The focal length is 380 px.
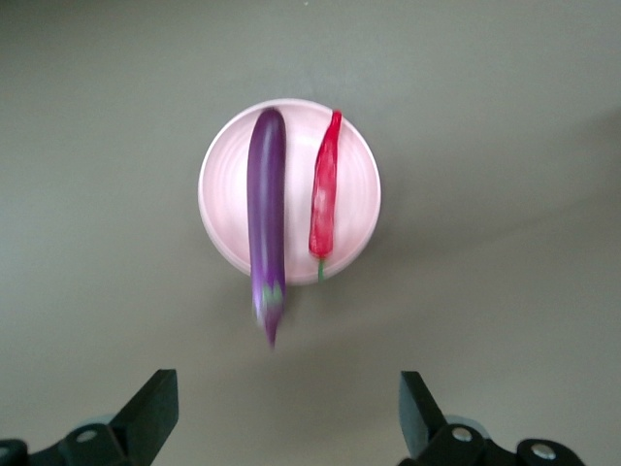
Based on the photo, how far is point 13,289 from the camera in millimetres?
462

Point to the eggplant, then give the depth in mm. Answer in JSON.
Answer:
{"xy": [267, 204], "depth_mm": 386}

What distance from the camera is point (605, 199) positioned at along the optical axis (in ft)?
1.387

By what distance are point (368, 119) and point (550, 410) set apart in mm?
435

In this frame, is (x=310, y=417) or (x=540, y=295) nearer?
(x=540, y=295)

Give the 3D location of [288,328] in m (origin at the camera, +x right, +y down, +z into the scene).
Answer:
(-0.031, 0.113, 0.466)

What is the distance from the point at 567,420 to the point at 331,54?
0.538m

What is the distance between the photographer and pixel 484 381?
475 mm

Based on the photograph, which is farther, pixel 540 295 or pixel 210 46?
pixel 540 295

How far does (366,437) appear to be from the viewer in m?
0.496

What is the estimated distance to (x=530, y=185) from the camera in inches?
16.58

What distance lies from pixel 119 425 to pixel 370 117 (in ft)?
1.214

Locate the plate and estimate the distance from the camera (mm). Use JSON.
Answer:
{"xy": [223, 194], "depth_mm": 419}

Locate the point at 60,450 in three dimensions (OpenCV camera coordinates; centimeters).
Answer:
(-6.7, 5.6, 9.8)

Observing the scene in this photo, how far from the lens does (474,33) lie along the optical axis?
38.7cm

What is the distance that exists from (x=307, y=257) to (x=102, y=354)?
297mm

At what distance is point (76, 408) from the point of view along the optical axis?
498 millimetres

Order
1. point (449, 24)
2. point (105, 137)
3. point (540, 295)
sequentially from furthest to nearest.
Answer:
1. point (540, 295)
2. point (105, 137)
3. point (449, 24)

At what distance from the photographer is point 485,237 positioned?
43.5 centimetres

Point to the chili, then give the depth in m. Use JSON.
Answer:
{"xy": [324, 194], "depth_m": 0.392}
